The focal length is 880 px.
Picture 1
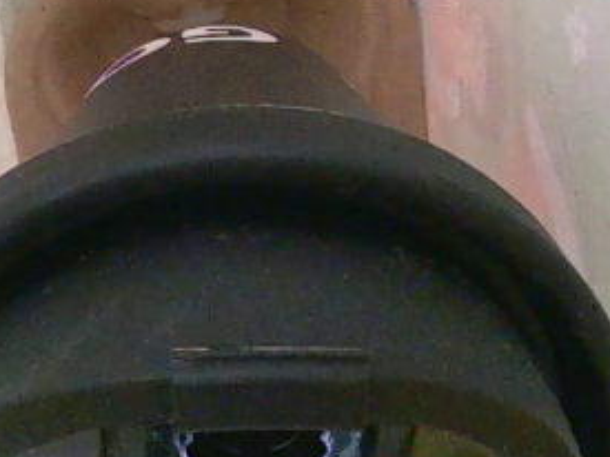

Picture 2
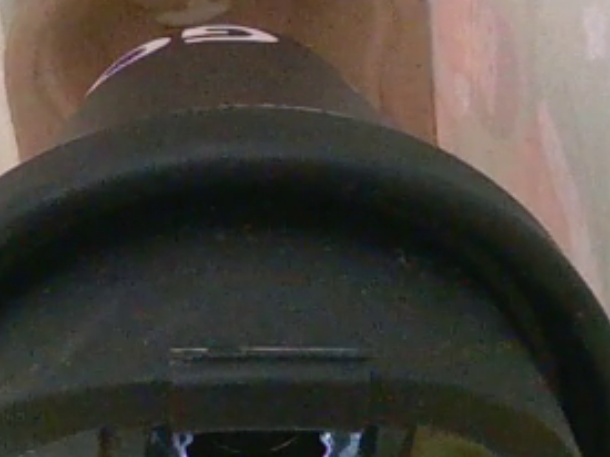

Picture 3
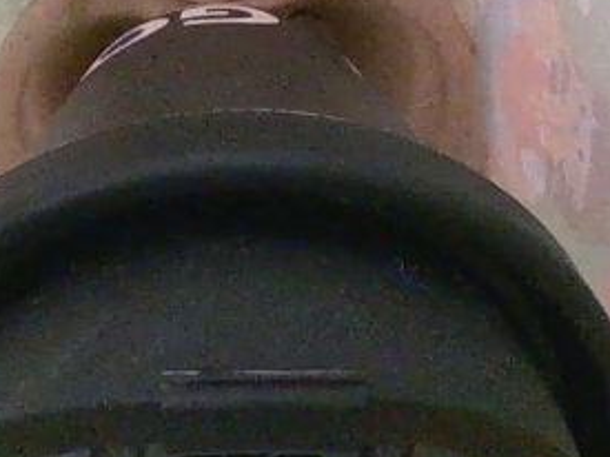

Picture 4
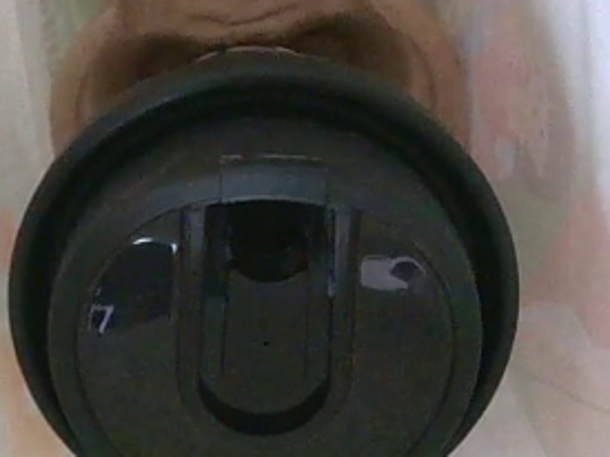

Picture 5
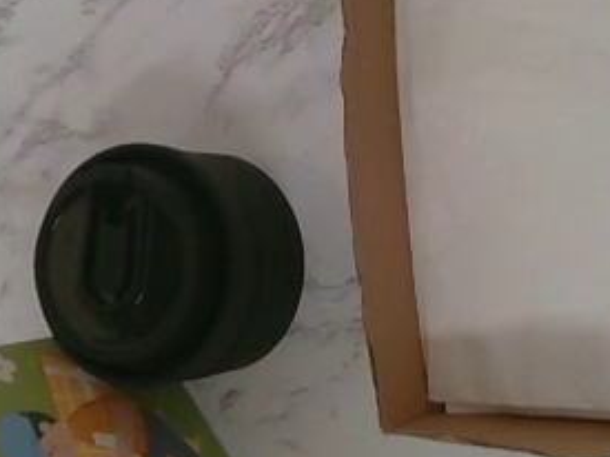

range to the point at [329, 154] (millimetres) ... 332
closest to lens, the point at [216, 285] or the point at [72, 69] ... point at [216, 285]
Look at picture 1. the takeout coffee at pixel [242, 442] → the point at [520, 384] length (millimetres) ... 24
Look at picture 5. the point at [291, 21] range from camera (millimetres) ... 341
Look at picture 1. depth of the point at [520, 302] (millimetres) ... 87
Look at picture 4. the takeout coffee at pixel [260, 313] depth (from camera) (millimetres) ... 138
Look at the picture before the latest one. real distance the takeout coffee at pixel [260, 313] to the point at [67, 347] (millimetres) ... 32
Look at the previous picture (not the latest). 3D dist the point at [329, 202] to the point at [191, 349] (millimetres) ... 33
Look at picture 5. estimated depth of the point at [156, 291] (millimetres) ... 298
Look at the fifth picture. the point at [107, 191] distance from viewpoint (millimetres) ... 305
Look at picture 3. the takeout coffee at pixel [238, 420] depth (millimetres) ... 66
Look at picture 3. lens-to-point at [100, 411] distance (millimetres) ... 66
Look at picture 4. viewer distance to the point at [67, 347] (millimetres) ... 140
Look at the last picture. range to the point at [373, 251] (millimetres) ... 268
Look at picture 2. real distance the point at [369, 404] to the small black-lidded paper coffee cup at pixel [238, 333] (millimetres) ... 11
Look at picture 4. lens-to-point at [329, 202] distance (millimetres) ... 131
